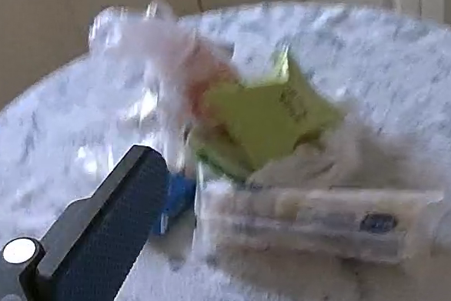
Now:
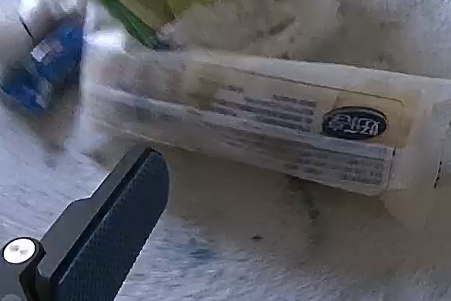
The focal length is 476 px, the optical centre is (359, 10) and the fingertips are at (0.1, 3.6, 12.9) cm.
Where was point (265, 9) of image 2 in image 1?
[315, 158]
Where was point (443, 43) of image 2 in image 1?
[433, 166]
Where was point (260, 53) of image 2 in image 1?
[317, 186]
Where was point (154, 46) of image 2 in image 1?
[249, 188]
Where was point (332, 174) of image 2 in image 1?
[369, 253]
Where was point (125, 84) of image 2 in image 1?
[236, 213]
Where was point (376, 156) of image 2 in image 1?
[393, 240]
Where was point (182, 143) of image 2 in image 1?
[272, 246]
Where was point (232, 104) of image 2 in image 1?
[307, 218]
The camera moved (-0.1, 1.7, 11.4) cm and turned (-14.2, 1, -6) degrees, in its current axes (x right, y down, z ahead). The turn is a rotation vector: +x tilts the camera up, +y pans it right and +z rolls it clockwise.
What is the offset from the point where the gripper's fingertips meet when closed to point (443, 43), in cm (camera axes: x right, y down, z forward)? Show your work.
Match in image 1: (433, 166)
Lens distortion: too large to triangulate
Estimated depth ≈ 22.1 cm
Right of the camera = (x − centre x) × depth ÷ focal length = (443 − 359) × 22.1 ÷ 476 = 3.9 cm
Down from the camera = (y − centre y) × depth ÷ focal length = (43 − 10) × 22.1 ÷ 476 = 1.5 cm
From the fingertips = (right, down, depth) − fingertips = (3.9, 1.5, 22.1) − (0.1, 3.6, 12.9) = (3.8, -2.1, 9.2) cm
If I closed now, would that point be between the fingertips? no
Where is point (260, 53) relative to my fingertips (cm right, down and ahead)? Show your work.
Match in image 1: (317, 186)
Lens distortion: too large to triangulate
Estimated depth ≈ 18.7 cm
Right of the camera = (x − centre x) × depth ÷ focal length = (260 − 359) × 18.7 ÷ 476 = -3.9 cm
Down from the camera = (y − centre y) × depth ÷ focal length = (53 − 10) × 18.7 ÷ 476 = 1.7 cm
From the fingertips = (right, down, depth) − fingertips = (-3.9, 1.7, 18.7) − (0.1, 3.6, 12.9) = (-4.0, -1.9, 5.8) cm
If I closed now, would that point be between the fingertips? no
